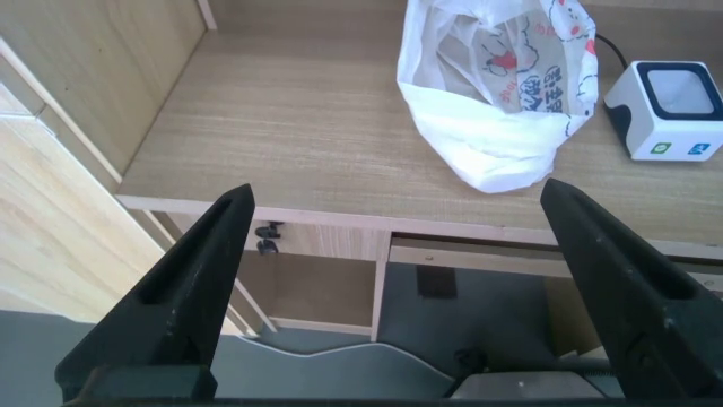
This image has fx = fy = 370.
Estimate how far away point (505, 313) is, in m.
1.060
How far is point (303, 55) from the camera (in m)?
0.559
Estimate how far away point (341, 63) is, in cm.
54.9
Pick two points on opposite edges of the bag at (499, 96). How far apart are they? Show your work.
Physical size ≈ 21.9 cm
Edges: (403, 96), (597, 96)
Apparent size = 597 - 403 = 194 px
